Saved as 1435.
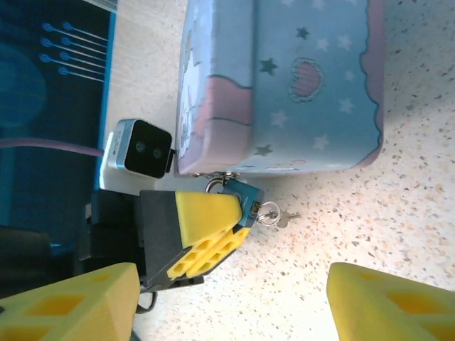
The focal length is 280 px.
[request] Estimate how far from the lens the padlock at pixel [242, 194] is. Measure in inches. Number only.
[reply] 6.7
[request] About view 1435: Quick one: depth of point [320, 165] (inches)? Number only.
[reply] 4.7
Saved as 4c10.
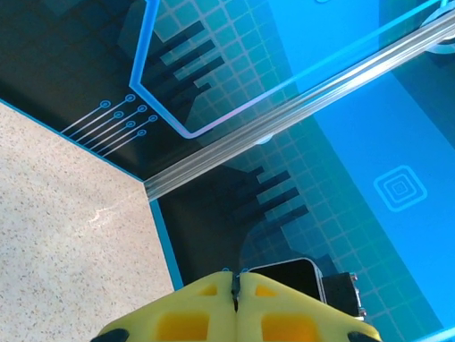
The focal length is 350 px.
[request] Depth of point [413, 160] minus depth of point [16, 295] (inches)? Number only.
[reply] 11.9
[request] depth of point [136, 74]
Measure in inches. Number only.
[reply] 22.4
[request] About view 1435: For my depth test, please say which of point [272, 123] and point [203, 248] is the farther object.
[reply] point [203, 248]
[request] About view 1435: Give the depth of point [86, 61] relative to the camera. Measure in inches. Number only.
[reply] 28.0
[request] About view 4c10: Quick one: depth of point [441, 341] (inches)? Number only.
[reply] 21.9
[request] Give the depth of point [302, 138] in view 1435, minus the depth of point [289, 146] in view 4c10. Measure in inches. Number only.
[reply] -26.2
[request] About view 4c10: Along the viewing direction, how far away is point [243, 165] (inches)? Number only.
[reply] 31.4
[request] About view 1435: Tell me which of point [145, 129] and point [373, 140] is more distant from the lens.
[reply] point [145, 129]
